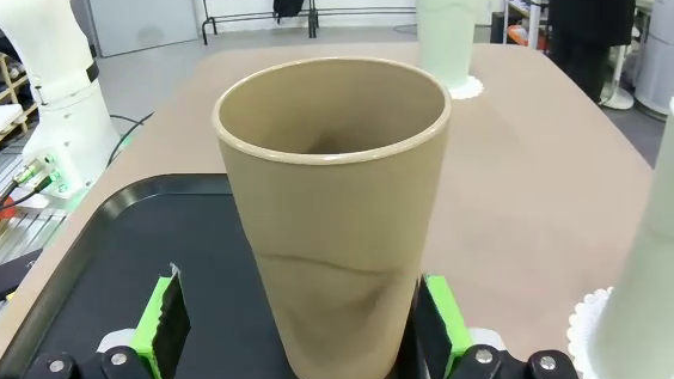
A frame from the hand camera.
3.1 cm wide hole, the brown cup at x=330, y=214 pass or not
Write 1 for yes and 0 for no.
0
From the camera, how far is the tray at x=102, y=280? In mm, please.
Approx. 301 mm.
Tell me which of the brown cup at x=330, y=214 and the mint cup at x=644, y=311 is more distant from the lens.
The mint cup.
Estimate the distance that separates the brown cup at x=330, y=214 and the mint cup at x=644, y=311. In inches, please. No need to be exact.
Approx. 7 in.
